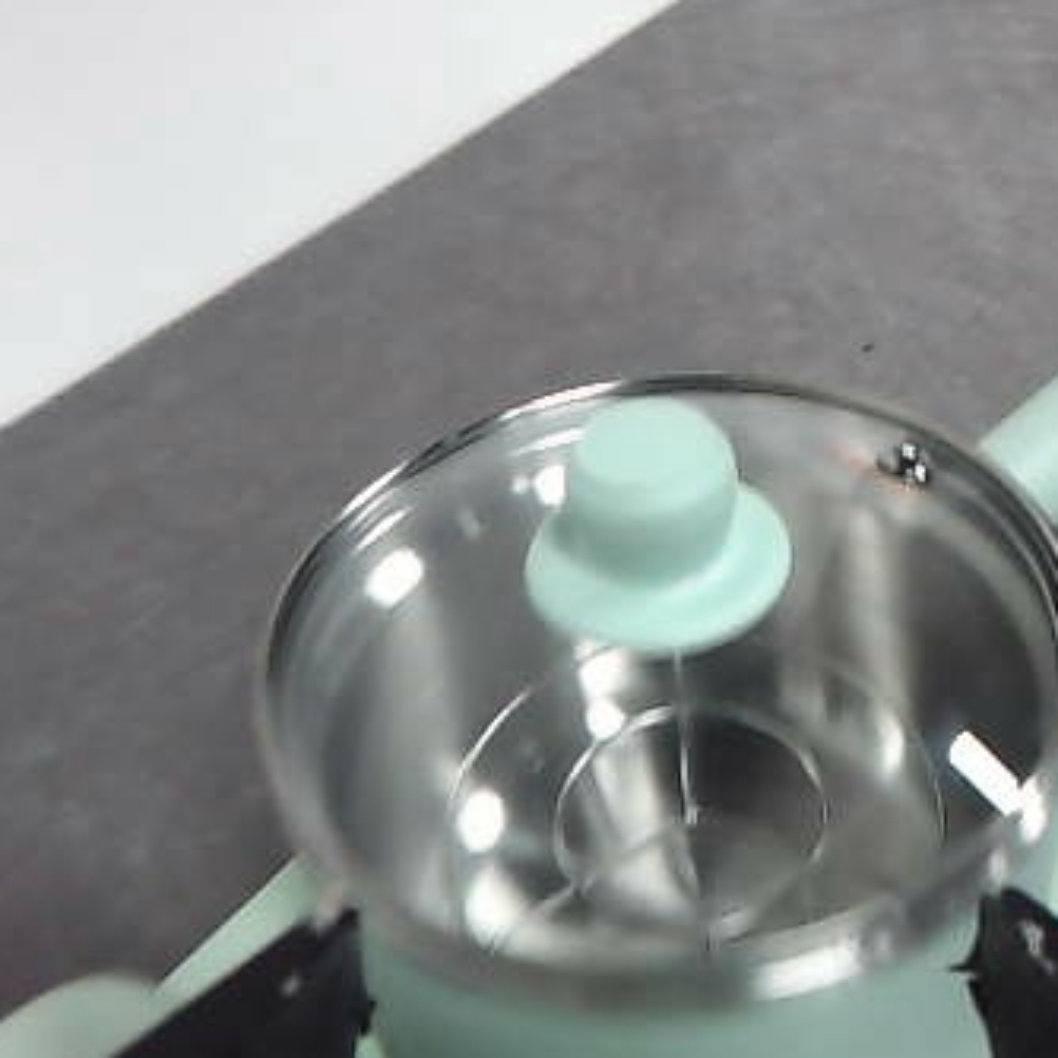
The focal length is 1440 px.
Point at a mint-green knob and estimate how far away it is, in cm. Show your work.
Position in the image: (663, 555)
Opposite edges: (563, 490), (781, 586)
Apparent size = √((781 − 563)² + (586 − 490)²) = 238 px
Physical size ≈ 4.3 cm
Depth = focal length × physical size / apparent size = 1440 × 4.3 / 238 = 26.0 cm
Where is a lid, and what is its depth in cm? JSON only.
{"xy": [606, 768], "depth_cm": 34.4}
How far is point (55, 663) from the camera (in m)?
0.495
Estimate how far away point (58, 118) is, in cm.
57.6
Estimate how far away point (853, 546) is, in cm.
32.5
